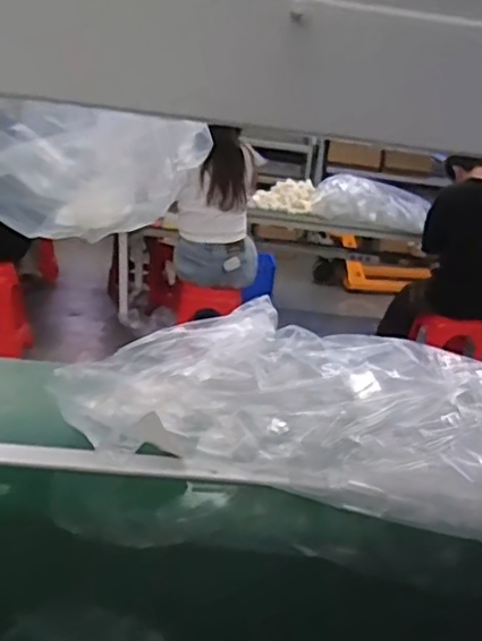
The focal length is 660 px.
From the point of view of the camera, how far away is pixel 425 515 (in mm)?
660

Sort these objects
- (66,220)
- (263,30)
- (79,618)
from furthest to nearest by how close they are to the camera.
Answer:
(79,618)
(66,220)
(263,30)

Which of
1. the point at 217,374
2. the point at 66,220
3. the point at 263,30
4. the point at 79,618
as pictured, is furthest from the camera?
the point at 79,618

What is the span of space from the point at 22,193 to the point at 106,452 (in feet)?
0.889

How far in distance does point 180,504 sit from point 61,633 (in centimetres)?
28.4

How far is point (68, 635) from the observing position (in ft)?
2.839

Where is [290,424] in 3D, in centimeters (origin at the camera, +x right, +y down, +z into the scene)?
(5.8, 12.1, 75.1)

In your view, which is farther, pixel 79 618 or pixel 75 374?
pixel 79 618

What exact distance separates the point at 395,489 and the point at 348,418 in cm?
10.4

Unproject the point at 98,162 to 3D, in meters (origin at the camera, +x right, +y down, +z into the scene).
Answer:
(-0.131, -0.141, 0.669)

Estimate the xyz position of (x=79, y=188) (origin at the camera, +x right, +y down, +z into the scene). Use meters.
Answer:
(-0.148, -0.117, 0.664)

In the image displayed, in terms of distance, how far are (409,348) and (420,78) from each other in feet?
2.063

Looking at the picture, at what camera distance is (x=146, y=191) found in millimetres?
679

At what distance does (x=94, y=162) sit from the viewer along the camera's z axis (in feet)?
2.195

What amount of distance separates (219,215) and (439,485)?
222.5cm

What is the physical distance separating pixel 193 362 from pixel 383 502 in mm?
263

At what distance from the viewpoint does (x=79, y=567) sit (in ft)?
2.909

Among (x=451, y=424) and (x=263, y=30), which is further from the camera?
(x=451, y=424)

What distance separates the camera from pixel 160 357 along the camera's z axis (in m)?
0.750

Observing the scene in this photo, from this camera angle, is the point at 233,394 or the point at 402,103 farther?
the point at 233,394

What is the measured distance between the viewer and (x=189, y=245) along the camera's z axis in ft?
9.254

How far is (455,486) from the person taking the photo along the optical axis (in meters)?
0.653

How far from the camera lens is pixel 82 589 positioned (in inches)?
34.67
